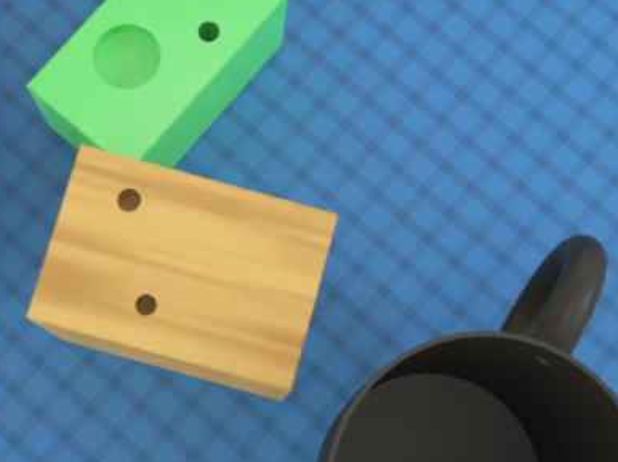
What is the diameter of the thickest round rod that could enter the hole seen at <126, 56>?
1.8 centimeters
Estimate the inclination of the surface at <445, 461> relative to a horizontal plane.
0 deg
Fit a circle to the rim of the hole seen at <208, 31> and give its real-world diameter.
0.6 centimeters
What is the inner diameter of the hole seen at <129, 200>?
0.6 centimeters
